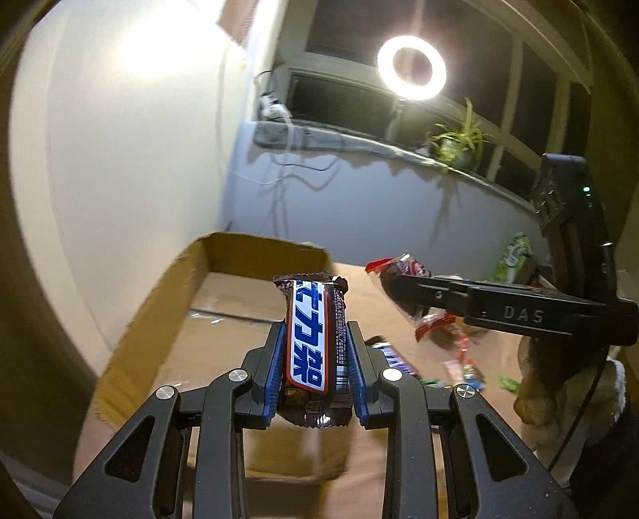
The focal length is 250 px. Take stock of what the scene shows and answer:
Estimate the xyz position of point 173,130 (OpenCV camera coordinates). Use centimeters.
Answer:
(-19.9, -18.9, 26.5)

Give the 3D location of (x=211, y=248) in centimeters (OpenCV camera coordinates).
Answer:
(-13.6, -2.2, 30.4)

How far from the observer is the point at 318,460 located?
0.490ft

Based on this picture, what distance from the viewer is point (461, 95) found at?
1123mm

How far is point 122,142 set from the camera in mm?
166

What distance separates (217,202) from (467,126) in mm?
913

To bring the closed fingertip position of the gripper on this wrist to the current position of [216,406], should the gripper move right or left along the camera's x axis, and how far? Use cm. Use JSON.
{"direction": "left", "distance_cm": 2.9}

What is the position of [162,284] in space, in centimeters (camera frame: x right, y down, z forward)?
(-14.8, 1.8, 20.6)

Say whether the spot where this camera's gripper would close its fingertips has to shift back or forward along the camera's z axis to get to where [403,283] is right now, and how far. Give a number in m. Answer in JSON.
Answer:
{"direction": "forward", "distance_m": 0.019}

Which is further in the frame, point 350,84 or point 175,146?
point 350,84

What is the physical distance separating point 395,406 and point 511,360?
36.4 cm

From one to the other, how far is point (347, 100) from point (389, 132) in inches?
12.50

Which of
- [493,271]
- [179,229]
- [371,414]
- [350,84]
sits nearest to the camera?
[371,414]

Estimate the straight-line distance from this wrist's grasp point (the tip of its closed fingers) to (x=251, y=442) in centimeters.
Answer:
11.8

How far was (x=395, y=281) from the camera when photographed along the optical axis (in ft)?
0.518

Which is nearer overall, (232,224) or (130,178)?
(130,178)

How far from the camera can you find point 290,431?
16.8cm

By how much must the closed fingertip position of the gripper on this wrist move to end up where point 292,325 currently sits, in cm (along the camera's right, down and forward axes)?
(-0.9, -0.9, -2.8)

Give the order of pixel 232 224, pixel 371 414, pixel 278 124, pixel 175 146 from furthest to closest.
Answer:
pixel 232 224 > pixel 278 124 > pixel 175 146 > pixel 371 414

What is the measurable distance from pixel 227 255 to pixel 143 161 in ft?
0.547

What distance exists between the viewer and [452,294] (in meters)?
0.119

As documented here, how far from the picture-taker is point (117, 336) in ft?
0.660

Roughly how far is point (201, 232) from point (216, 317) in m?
0.301

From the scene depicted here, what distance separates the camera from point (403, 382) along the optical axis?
0.234 feet

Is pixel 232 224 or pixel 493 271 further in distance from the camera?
pixel 493 271

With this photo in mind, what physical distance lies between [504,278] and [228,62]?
1.235 meters

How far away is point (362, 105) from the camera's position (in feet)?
3.975
